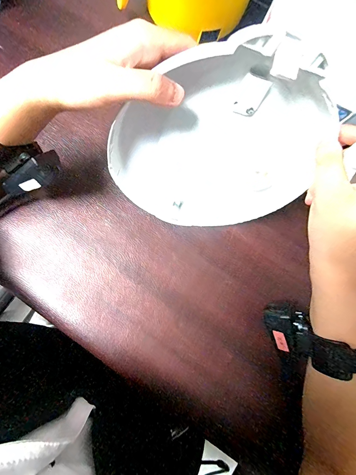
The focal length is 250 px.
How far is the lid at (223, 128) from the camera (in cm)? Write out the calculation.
Endpoints: (110, 128), (337, 128)
Actual size: about 23.9 cm
Size in pixels = 337 - 110 = 227 px
Distance from the camera = focal length * actual size / size in pixels = 250 * 23.9 / 227 = 26.3 cm
